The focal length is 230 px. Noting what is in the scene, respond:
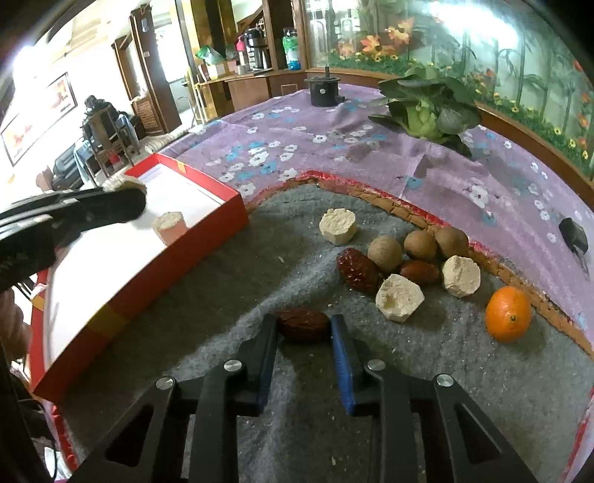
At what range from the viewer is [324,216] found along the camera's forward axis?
0.161 meters

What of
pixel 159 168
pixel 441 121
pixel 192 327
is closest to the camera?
pixel 192 327

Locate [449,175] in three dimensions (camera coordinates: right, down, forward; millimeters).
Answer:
(171, -101, 206)

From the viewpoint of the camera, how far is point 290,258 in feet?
0.513

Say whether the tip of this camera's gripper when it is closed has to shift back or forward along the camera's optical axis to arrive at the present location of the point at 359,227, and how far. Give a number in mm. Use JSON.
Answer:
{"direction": "forward", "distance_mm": 33}

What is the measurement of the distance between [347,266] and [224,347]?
8.7cm

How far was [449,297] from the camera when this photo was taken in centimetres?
12.6

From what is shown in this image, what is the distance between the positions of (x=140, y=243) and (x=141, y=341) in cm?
10.0

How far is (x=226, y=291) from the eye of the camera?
0.145 metres

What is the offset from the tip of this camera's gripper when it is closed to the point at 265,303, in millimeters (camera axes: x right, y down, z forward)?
(-22, -13, 7)

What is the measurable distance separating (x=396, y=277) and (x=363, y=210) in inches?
2.68

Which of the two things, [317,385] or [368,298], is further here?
[368,298]

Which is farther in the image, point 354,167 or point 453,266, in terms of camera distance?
point 354,167

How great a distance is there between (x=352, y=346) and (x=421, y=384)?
1.32 inches

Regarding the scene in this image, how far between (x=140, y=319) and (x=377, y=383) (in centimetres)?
15.7

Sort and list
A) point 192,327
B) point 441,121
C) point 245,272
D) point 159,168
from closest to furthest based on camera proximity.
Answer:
point 192,327, point 245,272, point 441,121, point 159,168

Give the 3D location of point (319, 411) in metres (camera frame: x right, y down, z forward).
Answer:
(0.010, 0.075, 0.099)

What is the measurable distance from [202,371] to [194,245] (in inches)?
3.30

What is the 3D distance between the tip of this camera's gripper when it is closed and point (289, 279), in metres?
0.033

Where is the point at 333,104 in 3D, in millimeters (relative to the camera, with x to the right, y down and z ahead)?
(68, -323, 377)

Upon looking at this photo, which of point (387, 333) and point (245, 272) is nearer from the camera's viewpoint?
point (387, 333)

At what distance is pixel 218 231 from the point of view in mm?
158

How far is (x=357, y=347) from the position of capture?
0.090 m

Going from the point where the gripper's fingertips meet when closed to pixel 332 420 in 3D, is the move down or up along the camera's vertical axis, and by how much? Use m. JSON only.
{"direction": "down", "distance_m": 0.043}

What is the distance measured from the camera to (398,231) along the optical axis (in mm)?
154

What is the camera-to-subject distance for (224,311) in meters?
0.136

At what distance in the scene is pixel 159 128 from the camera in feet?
8.886
